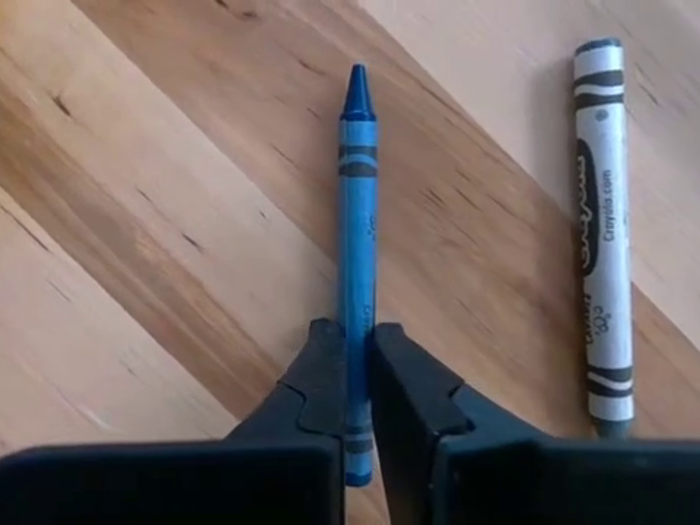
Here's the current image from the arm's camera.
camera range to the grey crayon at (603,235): 9.3 cm
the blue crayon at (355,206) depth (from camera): 9.2 cm
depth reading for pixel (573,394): 10.1 cm
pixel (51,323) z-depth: 10.2 cm
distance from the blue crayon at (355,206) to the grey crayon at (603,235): 4.8 cm
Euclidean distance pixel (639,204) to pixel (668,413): 4.4 cm
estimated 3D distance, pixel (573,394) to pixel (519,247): 3.3 cm
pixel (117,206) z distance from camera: 9.8 cm
